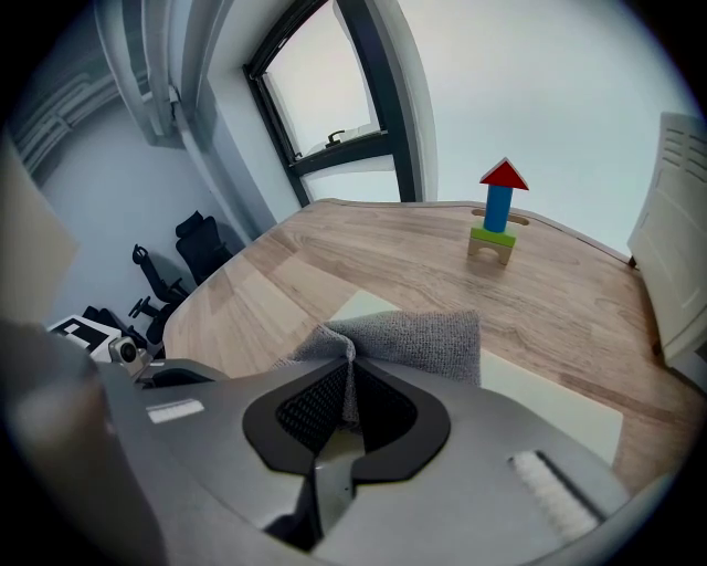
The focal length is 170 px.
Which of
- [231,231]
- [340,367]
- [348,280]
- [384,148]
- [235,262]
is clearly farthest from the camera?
[231,231]

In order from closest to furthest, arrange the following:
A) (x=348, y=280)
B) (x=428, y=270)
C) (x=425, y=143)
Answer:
(x=428, y=270) → (x=348, y=280) → (x=425, y=143)

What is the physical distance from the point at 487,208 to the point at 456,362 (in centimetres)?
18.9

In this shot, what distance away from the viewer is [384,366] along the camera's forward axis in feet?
0.315

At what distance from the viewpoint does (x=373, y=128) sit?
2.027 ft

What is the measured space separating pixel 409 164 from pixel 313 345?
0.700 meters

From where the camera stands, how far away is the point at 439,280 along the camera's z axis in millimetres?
209

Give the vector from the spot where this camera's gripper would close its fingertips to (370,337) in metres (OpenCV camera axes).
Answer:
(0.018, -0.010, 0.006)

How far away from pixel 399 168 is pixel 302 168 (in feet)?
2.484

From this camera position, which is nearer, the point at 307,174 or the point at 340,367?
the point at 340,367

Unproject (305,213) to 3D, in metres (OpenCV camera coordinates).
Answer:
(-0.187, -0.238, 0.599)

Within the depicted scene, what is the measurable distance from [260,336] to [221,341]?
99 millimetres

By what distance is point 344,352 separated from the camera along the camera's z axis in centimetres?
10.6

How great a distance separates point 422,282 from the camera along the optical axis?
21.5 centimetres

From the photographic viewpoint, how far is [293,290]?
285 mm

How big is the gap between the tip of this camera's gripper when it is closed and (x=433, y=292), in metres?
0.144

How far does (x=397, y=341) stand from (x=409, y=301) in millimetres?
99

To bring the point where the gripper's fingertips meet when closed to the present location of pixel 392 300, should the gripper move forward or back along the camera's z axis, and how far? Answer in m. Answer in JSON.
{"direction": "forward", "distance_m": 0.103}

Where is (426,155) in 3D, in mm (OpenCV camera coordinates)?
(301, -503, 570)

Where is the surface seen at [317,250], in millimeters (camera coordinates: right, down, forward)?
(-82, -58, 362)

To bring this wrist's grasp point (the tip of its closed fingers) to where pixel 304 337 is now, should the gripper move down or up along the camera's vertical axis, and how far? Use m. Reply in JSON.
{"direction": "down", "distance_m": 0.028}

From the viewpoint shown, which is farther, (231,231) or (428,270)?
(231,231)

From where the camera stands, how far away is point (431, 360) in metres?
0.103

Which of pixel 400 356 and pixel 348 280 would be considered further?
pixel 348 280

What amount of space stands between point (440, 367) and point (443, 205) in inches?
14.96

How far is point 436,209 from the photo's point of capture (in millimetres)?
347

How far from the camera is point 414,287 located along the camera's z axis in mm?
213
